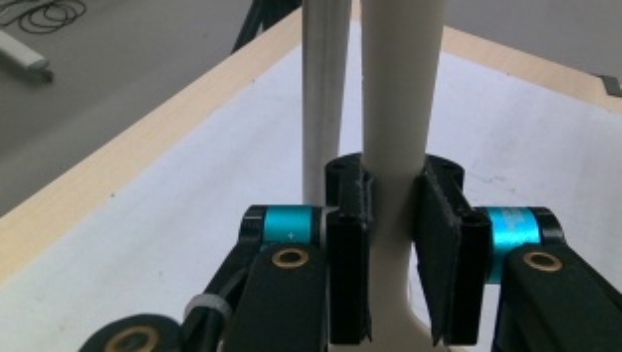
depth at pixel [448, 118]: 47.5 cm
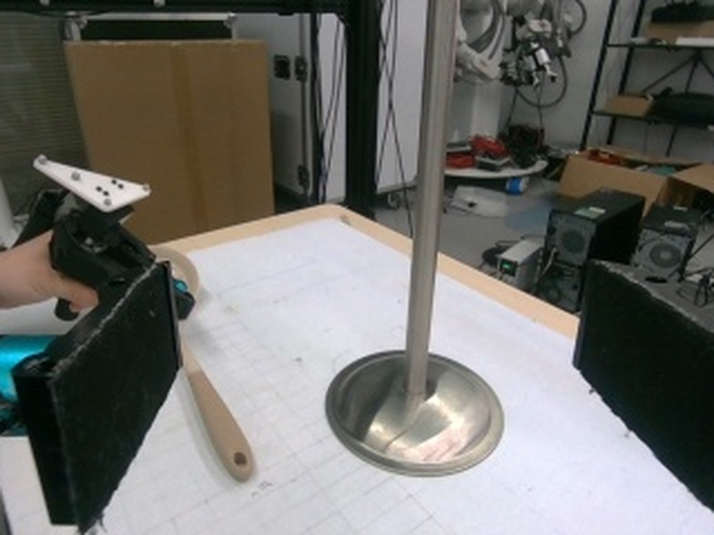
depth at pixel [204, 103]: 200.8 cm
